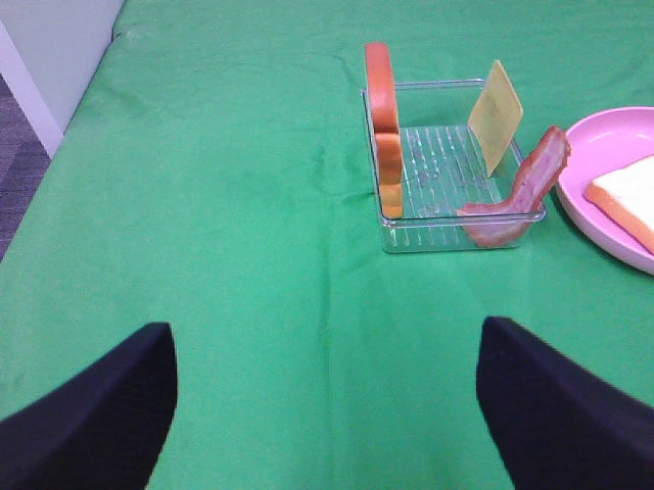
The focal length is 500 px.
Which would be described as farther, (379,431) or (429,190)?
(429,190)

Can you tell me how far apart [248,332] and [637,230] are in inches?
13.17

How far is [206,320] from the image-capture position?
407 mm

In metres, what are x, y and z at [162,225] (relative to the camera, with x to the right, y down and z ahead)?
(-0.151, 0.002, 0.472)

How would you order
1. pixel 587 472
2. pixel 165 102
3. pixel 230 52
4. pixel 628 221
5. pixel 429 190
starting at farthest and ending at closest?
pixel 230 52 > pixel 165 102 > pixel 429 190 > pixel 628 221 > pixel 587 472

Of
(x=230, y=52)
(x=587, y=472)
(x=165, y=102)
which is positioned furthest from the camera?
(x=230, y=52)

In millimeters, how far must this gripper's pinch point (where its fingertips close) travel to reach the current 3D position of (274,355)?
276

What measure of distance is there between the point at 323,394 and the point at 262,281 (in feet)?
0.36

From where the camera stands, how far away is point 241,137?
55.2cm

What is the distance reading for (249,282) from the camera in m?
0.43

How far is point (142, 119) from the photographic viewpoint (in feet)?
1.88

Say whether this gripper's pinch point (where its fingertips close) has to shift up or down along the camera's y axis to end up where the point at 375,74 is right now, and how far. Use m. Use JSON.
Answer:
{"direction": "up", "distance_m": 0.149}

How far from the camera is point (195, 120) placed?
0.57 meters

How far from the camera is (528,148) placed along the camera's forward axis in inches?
20.91

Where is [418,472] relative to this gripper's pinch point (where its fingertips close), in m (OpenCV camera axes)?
(0.061, 0.131, 0.210)

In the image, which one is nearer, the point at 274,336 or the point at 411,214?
the point at 274,336

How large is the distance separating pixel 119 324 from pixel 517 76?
1.700 ft

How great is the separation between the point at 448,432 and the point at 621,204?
0.25m

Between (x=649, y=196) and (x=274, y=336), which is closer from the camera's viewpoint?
(x=274, y=336)

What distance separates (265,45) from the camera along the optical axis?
67.3cm

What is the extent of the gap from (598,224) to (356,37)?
0.40 metres

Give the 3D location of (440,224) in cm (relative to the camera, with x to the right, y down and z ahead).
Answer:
(9.6, 0.1, 41.5)

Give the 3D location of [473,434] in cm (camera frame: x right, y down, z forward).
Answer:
(10.1, 14.4, 34.5)

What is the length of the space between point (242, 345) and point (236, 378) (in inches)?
1.03

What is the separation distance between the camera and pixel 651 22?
0.69 metres

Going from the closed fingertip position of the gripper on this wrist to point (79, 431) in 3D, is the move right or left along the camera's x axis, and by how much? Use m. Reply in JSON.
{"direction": "left", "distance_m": 0.037}

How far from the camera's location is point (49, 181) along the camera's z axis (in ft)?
1.68
